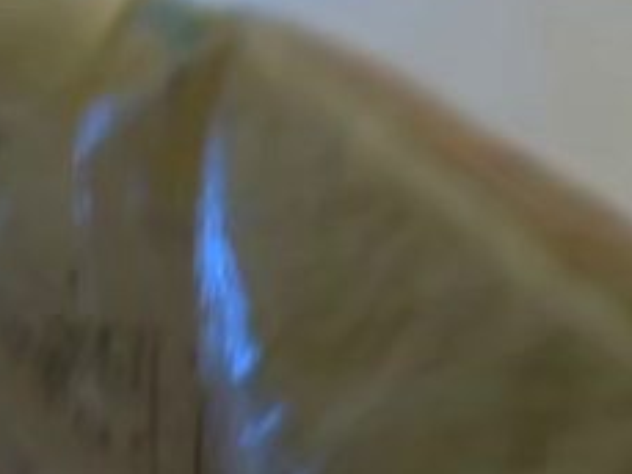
How far into the scene is the spot at pixel (580, 95), counting from the camera?
27.0 centimetres

Is the spot at pixel (625, 139) out past 10 centimetres from the camera?
Yes

From where this photo was taken, how far away is the spot at pixel (597, 28)?
25.6 centimetres

Are the camera and the spot at pixel (522, 48) separated by more than 20 centimetres?
Yes

Is the spot at pixel (561, 6) nearer than 10 centimetres to the camera or not?
No

What's the distance between the spot at pixel (625, 139) and the spot at pixel (580, 95)?
2.1 centimetres

Next, the distance between the spot at pixel (597, 28) and the spot at pixel (561, 6).
1.2 centimetres

